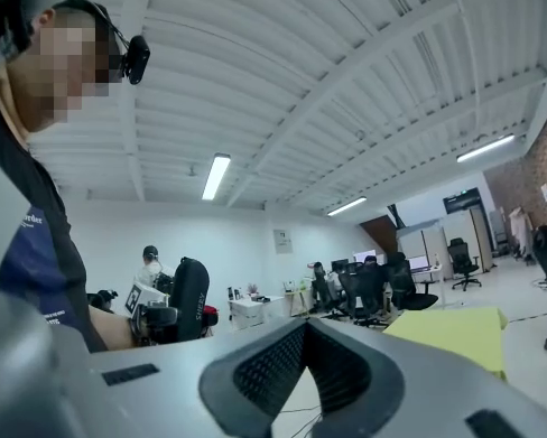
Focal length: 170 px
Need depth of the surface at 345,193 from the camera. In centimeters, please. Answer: ~426 centimeters
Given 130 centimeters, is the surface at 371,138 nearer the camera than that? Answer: no
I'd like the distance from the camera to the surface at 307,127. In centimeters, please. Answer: ~213 centimeters
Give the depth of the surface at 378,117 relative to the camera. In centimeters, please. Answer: ~186 centimeters
